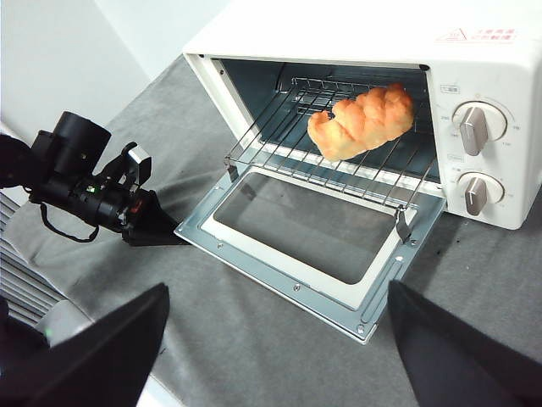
lateral delta fingertips to the golden-orange bread
Answer in a sentence. -> Lining my fingers up with the golden-orange bread takes a sideways move of 88 mm right.
how far forward along the tool axis is the oven relative to the finger tips
Answer in a sentence. -> The approach depth from the fingertips to the oven is about 316 mm.
If you want to line up with the oven, is it a left or a right move? Answer in a sentence. -> To line up with the oven, the gripper must shift right.
What is the depth value of the golden-orange bread? Answer in a sentence. -> From the lens, the golden-orange bread is about 375 mm away.
Tell me whether the golden-orange bread is above or below the gripper axis in the wrist view, and how far. Answer in a sentence. -> In the eye-in-hand camera, the up/down gap between the gripper's aim and the golden-orange bread is 9 mm up.
